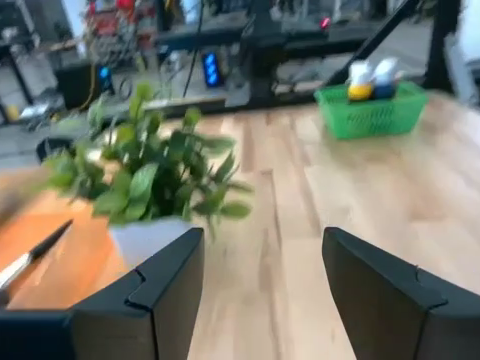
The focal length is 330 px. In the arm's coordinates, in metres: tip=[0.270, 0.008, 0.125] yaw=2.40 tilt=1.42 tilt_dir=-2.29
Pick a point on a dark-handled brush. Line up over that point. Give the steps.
Dark-handled brush: pixel (18, 265)
Spot straight below the gripper: below the picture
Offset right in the picture ≈ -0.253 m
Offset up in the picture ≈ 0.161 m
Picture right, in the arm's axes = (cos(yaw), sin(yaw)) = (cos(2.40), sin(2.40)) = (-0.737, 0.675)
Picture up, in the arm's axes = (-sin(yaw), cos(yaw)) = (-0.675, -0.737)
Move = offset right * picture right + offset up * picture up = -0.253 * (-0.737, 0.675) + 0.161 * (-0.675, -0.737) = (0.078, -0.289) m
Goal = tip + move = (0.270, 0.008) + (0.078, -0.289) = (0.348, -0.281) m
Length of the move = sqrt(0.078^2 + (-0.289)^2) = 0.299 m
Already lined up (within 0.02 m)? 0.299 >= 0.02, so no
